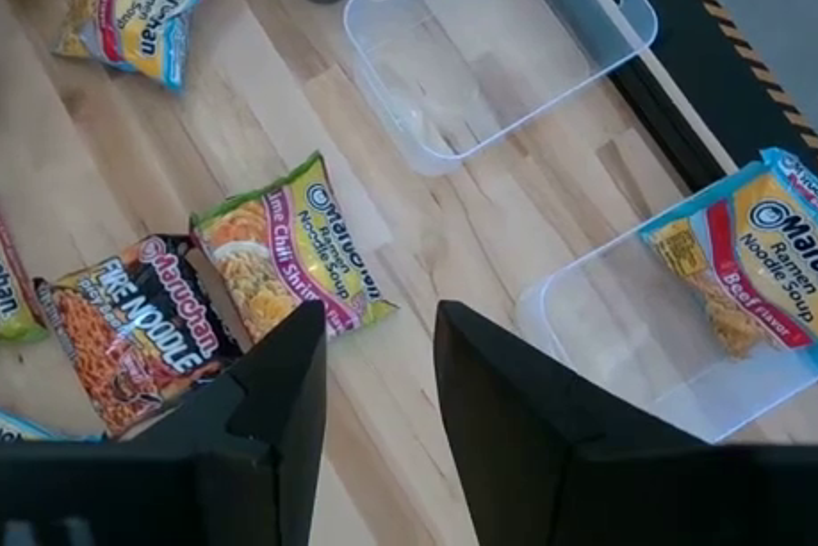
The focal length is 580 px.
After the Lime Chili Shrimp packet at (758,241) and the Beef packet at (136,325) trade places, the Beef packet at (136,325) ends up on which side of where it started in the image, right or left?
right
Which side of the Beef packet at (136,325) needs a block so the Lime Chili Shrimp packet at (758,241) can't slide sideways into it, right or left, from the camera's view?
right
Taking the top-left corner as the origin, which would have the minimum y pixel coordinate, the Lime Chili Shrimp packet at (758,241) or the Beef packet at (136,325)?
the Lime Chili Shrimp packet
